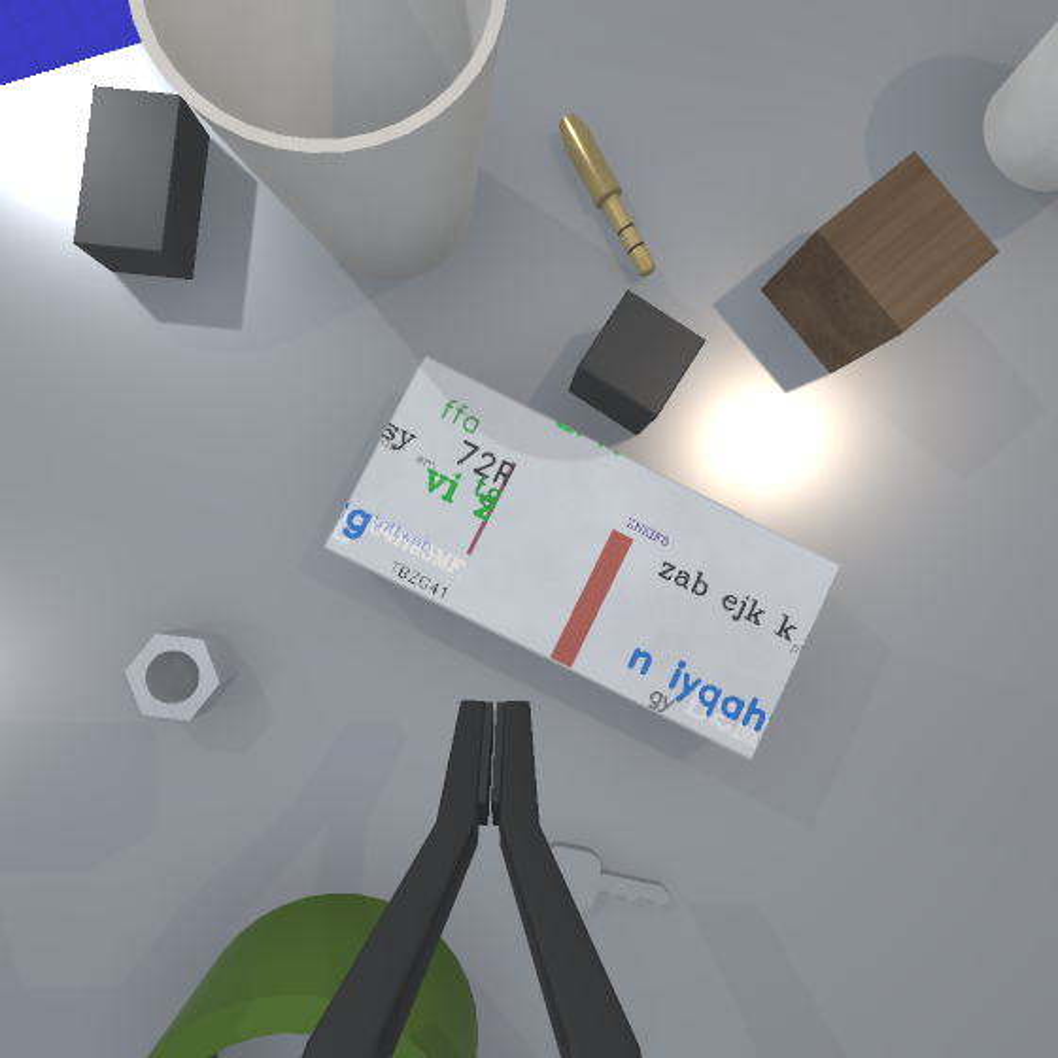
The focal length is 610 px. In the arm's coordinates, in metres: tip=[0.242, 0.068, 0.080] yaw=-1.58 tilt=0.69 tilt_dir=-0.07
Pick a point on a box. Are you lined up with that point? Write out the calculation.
Box: pixel (584, 556)
Spot straight below the gripper: (497, 662)
Offset right in the picture ≈ 0.026 m
Offset up in the picture ≈ 0.036 m
Picture right, in the arm's axes = (cos(yaw), sin(yaw)) = (cos(-1.58), sin(-1.58)) = (-0.009, -1.000)
Picture up, in the arm's axes = (-sin(yaw), cos(yaw)) = (1.000, -0.009)
Move = offset right × picture right + offset up × picture up = 0.026 × (-0.009, -1.000) + 0.036 × (1.000, -0.009) = (0.036, -0.026) m
New position = tip + move = (0.242, 0.068) + (0.036, -0.026) = (0.278, 0.042) m
Length of the move = √(0.036² + (-0.026)²) = 0.044 m
Lined up (within 0.02 m)? 0.044 ≥ 0.02, so no
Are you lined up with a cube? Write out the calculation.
Cube: pixel (879, 265)
Spot straight below the gripper: (497, 662)
Offset right in the picture ≈ 0.113 m
Offset up in the picture ≈ 0.124 m
Picture right, in the arm's axes = (cos(yaw), sin(yaw)) = (cos(-1.58), sin(-1.58)) = (-0.009, -1.000)
Picture up, in the arm's axes = (-sin(yaw), cos(yaw)) = (1.000, -0.009)
Move = offset right × picture right + offset up × picture up = 0.113 × (-0.009, -1.000) + 0.124 × (1.000, -0.009) = (0.123, -0.114) m
New position = tip + move = (0.242, 0.068) + (0.123, -0.114) = (0.365, -0.046) m
Length of the move = √(0.123² + (-0.114)²) = 0.168 m
Lined up (within 0.02 m)? 0.168 ≥ 0.02, so no
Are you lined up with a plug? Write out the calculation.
Plug: pixel (603, 187)
Spot straight below the gripper: (497, 662)
Offset right in the picture ≈ 0.034 m
Offset up in the picture ≈ 0.164 m
Picture right, in the arm's axes = (cos(yaw), sin(yaw)) = (cos(-1.58), sin(-1.58)) = (-0.009, -1.000)
Picture up, in the arm's axes = (-sin(yaw), cos(yaw)) = (1.000, -0.009)
Move = offset right × picture right + offset up × picture up = 0.034 × (-0.009, -1.000) + 0.164 × (1.000, -0.009) = (0.164, -0.035) m
New position = tip + move = (0.242, 0.068) + (0.164, -0.035) = (0.406, 0.033) m
Length of the move = √(0.164² + (-0.035)²) = 0.168 m
Lined up (within 0.02 m)? 0.168 ≥ 0.02, so no
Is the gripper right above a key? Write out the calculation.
Key: pixel (599, 879)
Spot straight below the gripper: (497, 662)
Offset right in the picture ≈ 0.035 m
Offset up in the picture ≈ -0.072 m
Picture right, in the arm's axes = (cos(yaw), sin(yaw)) = (cos(-1.58), sin(-1.58)) = (-0.009, -1.000)
Picture up, in the arm's axes = (-sin(yaw), cos(yaw)) = (1.000, -0.009)
Move = offset right × picture right + offset up × picture up = 0.035 × (-0.009, -1.000) + (-0.072) × (1.000, -0.009) = (-0.072, -0.034) m
New position = tip + move = (0.242, 0.068) + (-0.072, -0.034) = (0.170, 0.034) m
Length of the move = √((-0.072)² + (-0.034)²) = 0.080 m
Lined up (within 0.02 m)? 0.080 ≥ 0.02, so no
